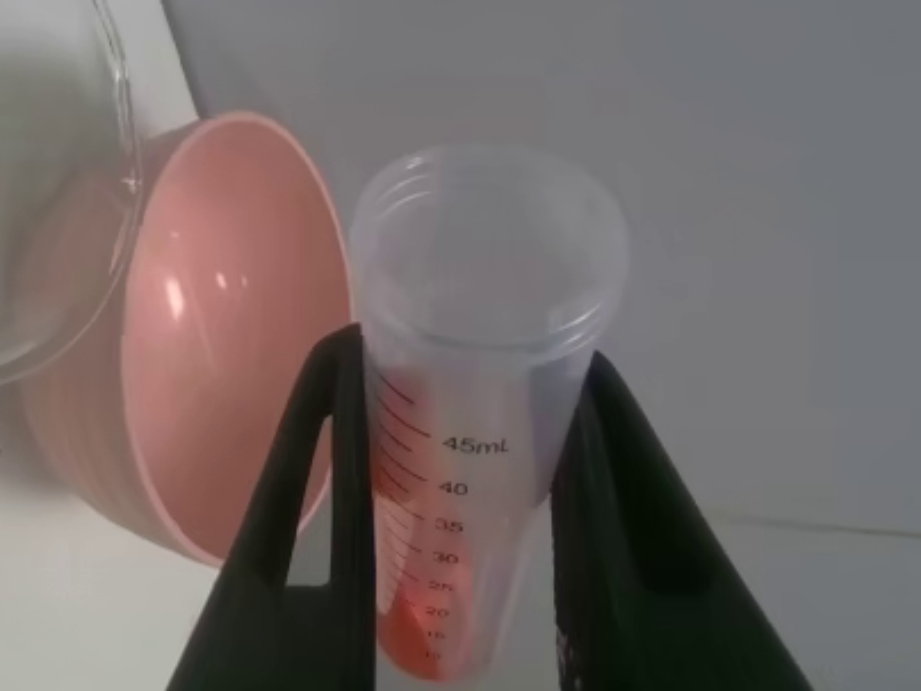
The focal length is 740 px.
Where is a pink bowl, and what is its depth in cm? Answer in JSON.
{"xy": [153, 407], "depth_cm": 28.2}
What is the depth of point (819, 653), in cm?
45.2
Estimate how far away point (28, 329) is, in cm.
20.5
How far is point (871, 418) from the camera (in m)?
0.338
